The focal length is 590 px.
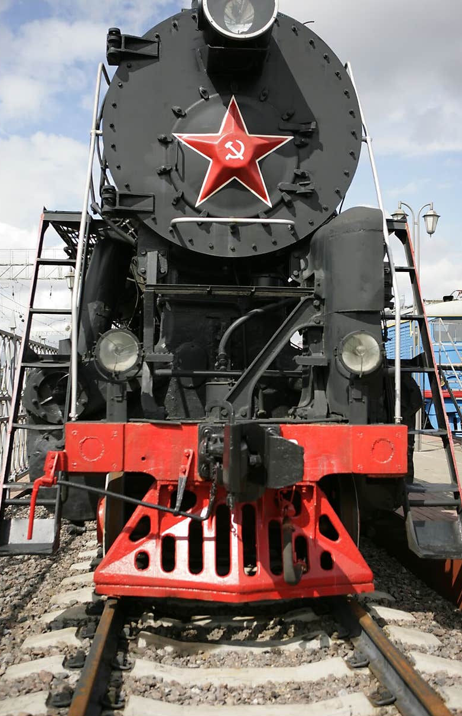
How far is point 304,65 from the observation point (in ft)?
14.4

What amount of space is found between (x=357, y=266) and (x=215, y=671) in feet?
7.82

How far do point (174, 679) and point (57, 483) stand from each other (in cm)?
119

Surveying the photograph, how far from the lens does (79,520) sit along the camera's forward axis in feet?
13.3

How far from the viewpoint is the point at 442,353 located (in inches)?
609

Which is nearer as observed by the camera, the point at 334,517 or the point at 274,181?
the point at 334,517

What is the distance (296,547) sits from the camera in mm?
3914

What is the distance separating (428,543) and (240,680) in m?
1.46

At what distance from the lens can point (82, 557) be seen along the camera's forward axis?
195 inches

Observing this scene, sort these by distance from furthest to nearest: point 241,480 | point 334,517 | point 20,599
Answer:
point 20,599 > point 334,517 > point 241,480

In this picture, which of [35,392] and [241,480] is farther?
[35,392]

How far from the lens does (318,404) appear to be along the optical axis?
3822 millimetres

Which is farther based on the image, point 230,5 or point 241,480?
point 230,5

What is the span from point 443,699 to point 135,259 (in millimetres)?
3365

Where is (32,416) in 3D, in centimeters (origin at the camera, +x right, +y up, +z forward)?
(-151, -44, 444)

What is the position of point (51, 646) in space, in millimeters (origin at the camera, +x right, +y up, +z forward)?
(-985, -1583, 3212)

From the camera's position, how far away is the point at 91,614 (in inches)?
143

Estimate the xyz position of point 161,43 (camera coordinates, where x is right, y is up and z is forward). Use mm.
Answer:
(-509, 2302, 4277)

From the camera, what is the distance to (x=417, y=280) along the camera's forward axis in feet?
14.3

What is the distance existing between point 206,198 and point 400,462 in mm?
2185

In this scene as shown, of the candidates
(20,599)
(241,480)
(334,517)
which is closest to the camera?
(241,480)

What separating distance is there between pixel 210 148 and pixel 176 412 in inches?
73.6

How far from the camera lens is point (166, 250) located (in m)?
4.18
